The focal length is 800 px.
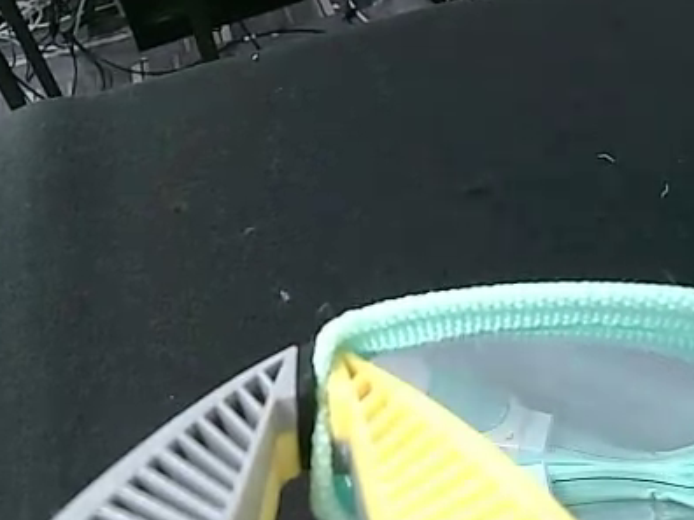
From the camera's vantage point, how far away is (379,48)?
1.230ft

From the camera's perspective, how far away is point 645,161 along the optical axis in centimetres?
33.0

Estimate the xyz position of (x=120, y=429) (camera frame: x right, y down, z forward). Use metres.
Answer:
(-0.083, 0.062, 0.293)

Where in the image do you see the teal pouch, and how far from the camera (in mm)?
(635,361), 169 mm

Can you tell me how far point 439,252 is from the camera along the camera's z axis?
1.046ft

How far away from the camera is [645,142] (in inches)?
13.16

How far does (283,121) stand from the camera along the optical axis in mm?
358

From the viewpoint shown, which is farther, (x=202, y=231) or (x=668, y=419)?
(x=202, y=231)

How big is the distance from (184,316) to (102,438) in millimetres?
54

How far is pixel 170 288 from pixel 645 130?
0.686 ft

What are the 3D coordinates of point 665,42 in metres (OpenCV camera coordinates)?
(0.144, -0.098, 0.359)

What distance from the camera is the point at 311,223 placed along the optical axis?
1.081 feet

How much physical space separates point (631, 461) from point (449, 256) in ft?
0.45

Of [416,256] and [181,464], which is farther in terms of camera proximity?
[416,256]

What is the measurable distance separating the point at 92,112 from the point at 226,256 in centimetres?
10.7

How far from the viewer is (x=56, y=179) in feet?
1.16

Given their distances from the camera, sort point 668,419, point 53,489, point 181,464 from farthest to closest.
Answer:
point 53,489 → point 668,419 → point 181,464

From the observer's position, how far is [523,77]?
35.7 cm
